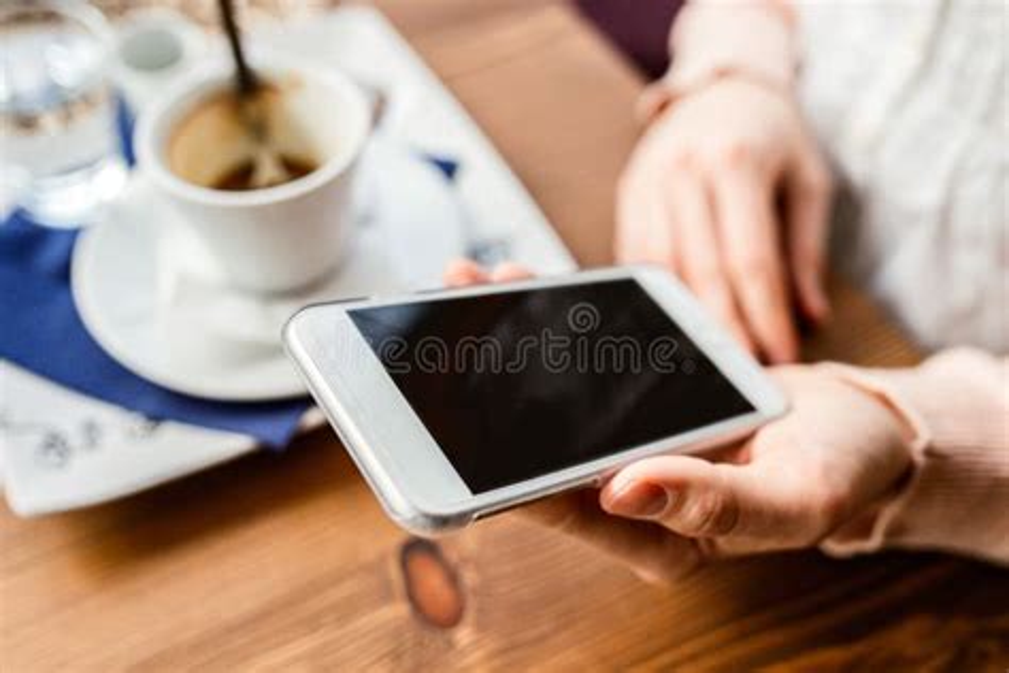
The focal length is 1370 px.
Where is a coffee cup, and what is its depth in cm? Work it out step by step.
Location: (222, 148)
Edges: (192, 73), (331, 271)
Size in the image = √((331 − 192)² + (271 − 73)²) = 242 px
True size ≈ 8.5 cm
Distance = focal length × true size ÷ size in the image = 1370 × 8.5 ÷ 242 = 48.1 cm
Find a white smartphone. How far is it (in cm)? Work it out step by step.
Location: (522, 386)
Edges: (318, 399), (761, 369)
Size in the image = √((761 − 318)² + (399 − 369)²) = 444 px
True size ≈ 13.3 cm
Distance = focal length × true size ÷ size in the image = 1370 × 13.3 ÷ 444 = 41.0 cm
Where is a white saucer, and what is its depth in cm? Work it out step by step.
Location: (235, 324)
Edges: (86, 324), (460, 222)
Size in the image = √((460 − 86)² + (324 − 222)²) = 388 px
True size ≈ 14.2 cm
Distance = focal length × true size ÷ size in the image = 1370 × 14.2 ÷ 388 = 50.1 cm
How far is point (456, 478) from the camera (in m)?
0.375
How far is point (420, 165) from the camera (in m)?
0.547
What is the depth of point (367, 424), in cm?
37.4
